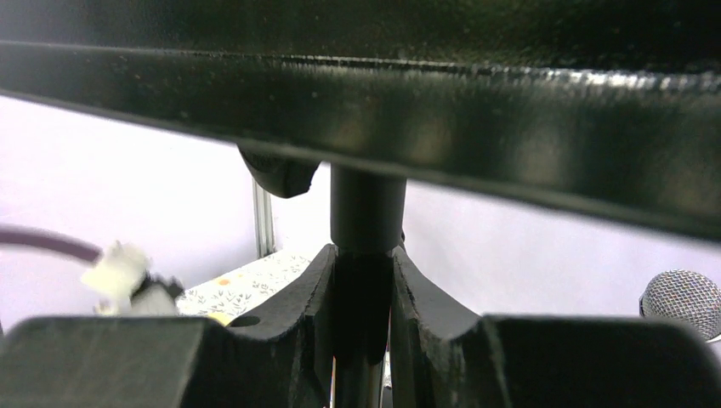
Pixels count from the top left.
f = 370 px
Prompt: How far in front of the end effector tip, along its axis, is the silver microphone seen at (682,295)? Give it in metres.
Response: 0.030 metres

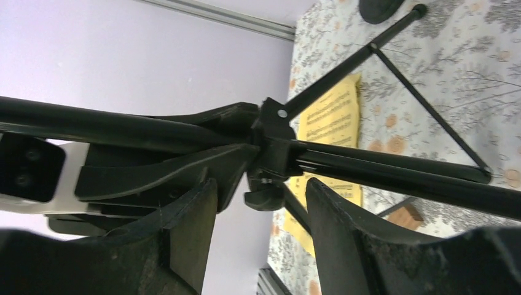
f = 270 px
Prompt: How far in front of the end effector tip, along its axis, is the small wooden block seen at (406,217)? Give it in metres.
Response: 0.063 metres

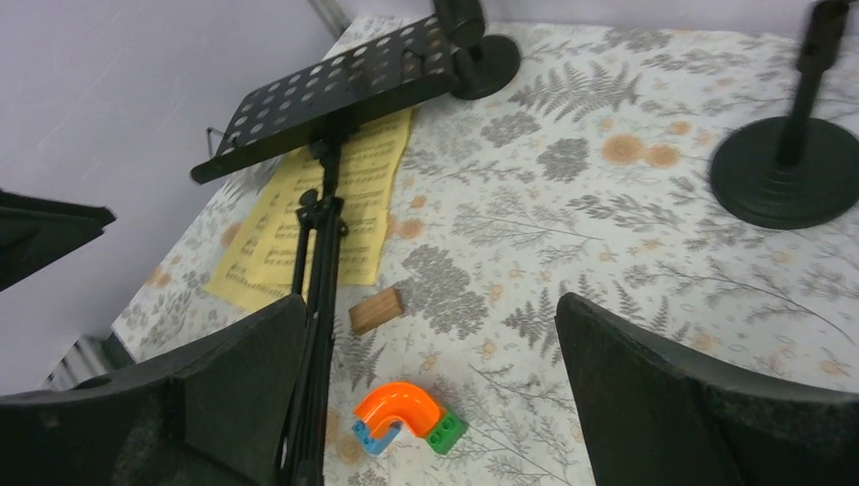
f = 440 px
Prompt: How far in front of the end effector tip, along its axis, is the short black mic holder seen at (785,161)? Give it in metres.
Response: 0.206 metres

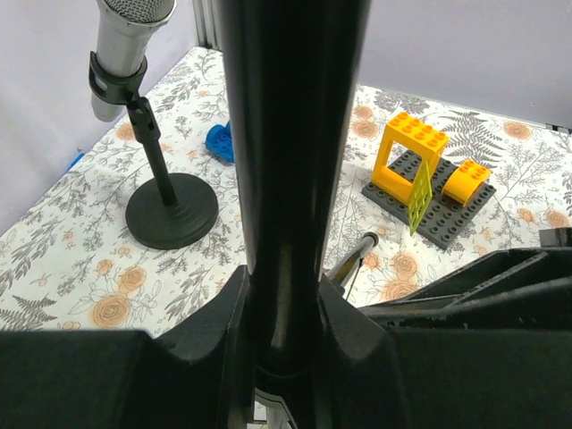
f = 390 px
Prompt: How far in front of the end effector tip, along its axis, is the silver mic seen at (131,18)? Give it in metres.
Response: 0.160 metres

